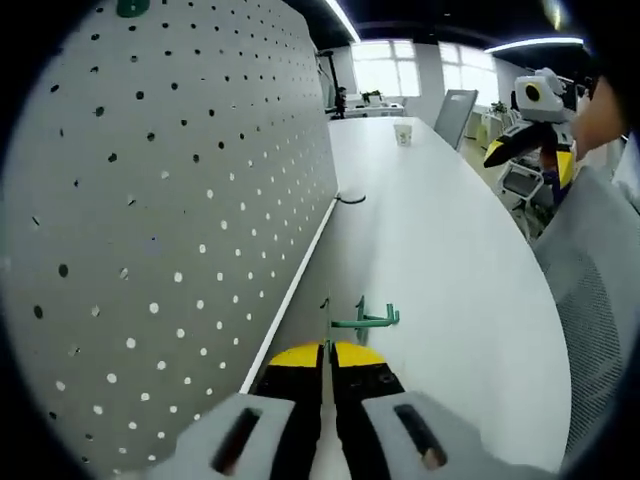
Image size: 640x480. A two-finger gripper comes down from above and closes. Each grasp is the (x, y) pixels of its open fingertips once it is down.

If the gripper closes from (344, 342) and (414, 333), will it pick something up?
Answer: No

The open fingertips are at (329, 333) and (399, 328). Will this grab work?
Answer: Yes

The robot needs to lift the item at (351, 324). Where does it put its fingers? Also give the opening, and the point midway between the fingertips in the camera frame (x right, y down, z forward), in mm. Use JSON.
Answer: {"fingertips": [[338, 300], [410, 337]], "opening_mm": 86, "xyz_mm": [48, 73, 195]}

